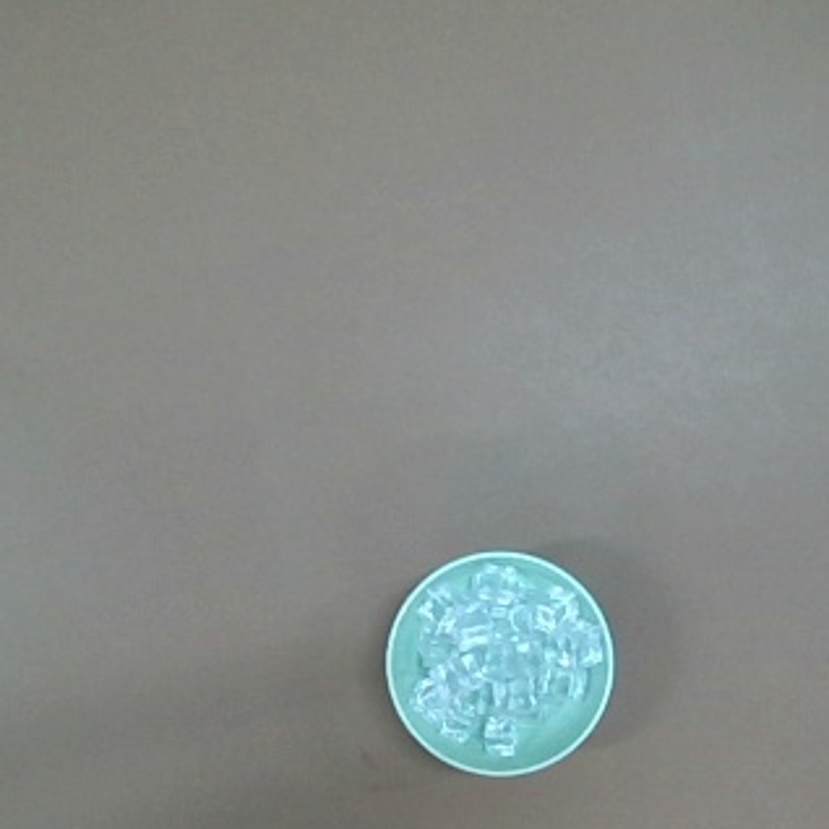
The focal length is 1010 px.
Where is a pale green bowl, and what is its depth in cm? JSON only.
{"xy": [540, 746], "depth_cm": 61.1}
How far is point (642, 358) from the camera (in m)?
0.632
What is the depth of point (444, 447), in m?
0.638
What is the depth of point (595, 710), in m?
0.599
